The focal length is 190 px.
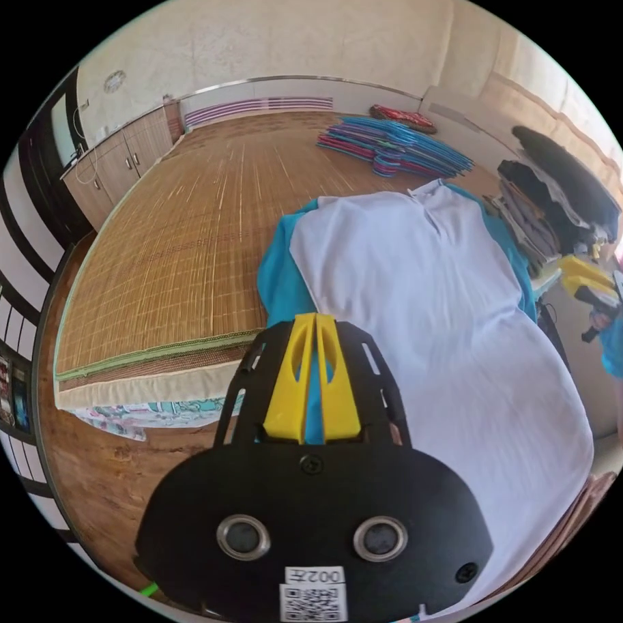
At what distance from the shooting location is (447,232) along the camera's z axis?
254 millimetres

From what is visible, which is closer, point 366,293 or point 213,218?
point 366,293

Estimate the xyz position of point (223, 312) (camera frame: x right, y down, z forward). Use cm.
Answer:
(-11.1, 0.1, 23.0)

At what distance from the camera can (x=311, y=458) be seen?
48mm

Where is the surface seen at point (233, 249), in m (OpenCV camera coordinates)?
(-0.125, -0.098, 0.283)

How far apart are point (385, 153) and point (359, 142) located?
0.172m

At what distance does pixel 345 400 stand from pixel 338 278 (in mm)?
133

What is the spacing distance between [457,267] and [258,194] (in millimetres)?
413

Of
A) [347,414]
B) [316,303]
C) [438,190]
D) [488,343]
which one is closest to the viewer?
[347,414]

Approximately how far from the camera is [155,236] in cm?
30.9

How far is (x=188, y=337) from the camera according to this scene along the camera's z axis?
210 mm

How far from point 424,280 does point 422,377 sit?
119mm

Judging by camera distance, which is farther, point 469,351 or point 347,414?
point 469,351

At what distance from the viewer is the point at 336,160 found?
485 mm

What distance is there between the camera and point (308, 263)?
188mm

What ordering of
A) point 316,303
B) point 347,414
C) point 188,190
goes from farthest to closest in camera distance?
point 188,190
point 316,303
point 347,414

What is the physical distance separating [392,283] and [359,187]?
1.080ft

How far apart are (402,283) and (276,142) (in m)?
0.806

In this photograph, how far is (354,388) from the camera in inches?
2.87

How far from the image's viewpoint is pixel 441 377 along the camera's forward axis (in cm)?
18.8

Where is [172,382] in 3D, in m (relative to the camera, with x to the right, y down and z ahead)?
(-0.167, 0.084, 0.187)

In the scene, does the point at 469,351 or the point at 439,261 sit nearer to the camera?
the point at 469,351

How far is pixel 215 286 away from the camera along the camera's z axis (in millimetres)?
248
